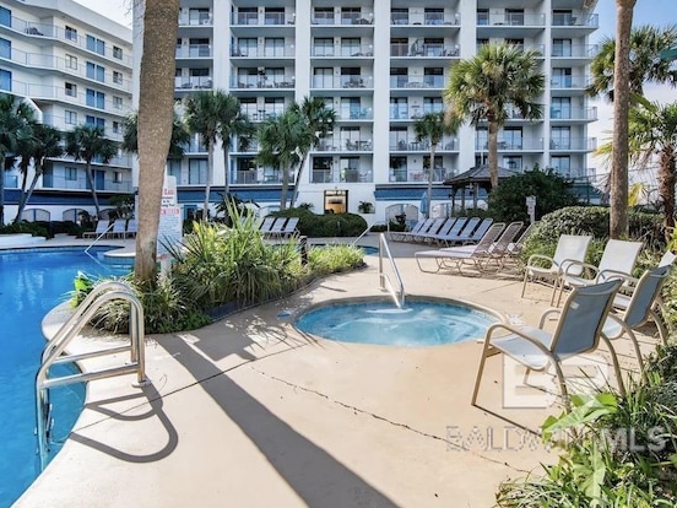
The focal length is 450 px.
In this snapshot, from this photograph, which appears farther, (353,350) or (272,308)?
(272,308)

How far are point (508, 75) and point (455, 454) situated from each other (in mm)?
16459

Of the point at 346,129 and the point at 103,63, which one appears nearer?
the point at 346,129

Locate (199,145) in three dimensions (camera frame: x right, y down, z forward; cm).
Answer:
(-978, -765, 3201)

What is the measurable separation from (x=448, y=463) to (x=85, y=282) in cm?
512

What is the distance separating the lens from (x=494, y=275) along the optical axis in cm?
857

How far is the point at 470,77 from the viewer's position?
53.8 ft

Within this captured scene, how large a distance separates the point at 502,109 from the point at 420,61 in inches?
664

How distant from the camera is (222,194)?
29824mm

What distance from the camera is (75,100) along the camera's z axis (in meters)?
35.6

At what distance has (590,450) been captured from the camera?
2.00 m

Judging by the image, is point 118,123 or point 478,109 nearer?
point 478,109

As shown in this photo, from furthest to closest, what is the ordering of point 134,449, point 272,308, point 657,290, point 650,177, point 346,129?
point 346,129 > point 650,177 > point 272,308 > point 657,290 > point 134,449

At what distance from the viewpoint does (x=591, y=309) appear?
8.65 feet

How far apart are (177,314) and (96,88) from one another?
4017cm

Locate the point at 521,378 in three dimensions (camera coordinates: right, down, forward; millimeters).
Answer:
(1428, 968, 3440)

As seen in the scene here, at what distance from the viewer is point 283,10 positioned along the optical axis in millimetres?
32409

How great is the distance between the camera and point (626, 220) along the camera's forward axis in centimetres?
702

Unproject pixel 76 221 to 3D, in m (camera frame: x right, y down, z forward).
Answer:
(-18.37, -2.29, 32.28)

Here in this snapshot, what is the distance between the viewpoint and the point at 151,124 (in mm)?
5017

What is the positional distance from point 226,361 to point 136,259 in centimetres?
206

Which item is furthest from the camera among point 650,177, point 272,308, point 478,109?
point 478,109

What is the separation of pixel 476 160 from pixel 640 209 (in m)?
21.5
